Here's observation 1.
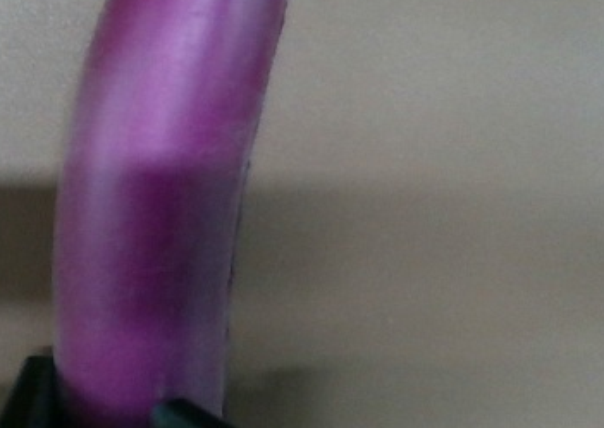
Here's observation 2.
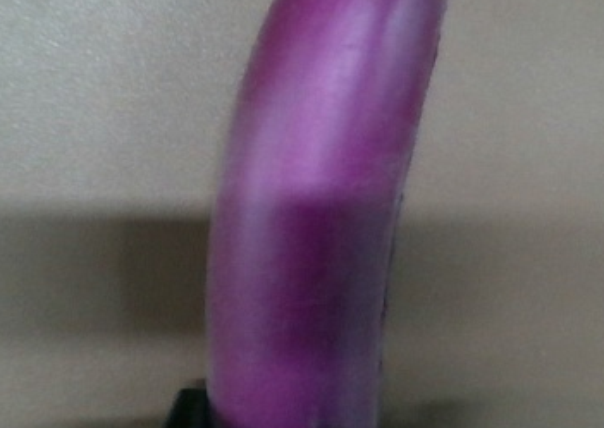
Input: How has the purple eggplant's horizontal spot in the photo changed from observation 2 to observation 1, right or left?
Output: left
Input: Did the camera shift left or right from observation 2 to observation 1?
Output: right
